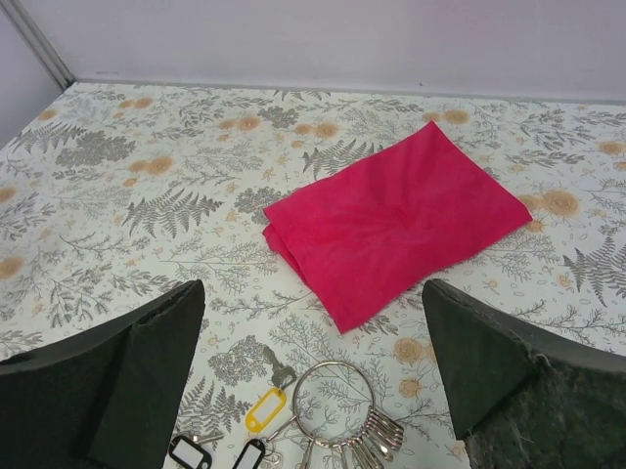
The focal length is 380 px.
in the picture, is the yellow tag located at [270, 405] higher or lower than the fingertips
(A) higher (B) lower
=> (B)
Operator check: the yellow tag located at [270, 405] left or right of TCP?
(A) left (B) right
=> (A)
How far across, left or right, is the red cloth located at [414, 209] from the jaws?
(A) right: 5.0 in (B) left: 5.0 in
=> (A)
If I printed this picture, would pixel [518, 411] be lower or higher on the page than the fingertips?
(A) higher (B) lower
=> (B)
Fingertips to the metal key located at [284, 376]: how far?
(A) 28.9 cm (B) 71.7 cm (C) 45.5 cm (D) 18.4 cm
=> (A)
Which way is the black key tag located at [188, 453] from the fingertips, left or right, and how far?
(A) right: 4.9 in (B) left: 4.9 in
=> (B)
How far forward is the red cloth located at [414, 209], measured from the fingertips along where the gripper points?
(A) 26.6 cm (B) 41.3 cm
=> (A)
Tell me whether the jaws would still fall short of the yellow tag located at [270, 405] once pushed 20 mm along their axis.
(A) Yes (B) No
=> (A)
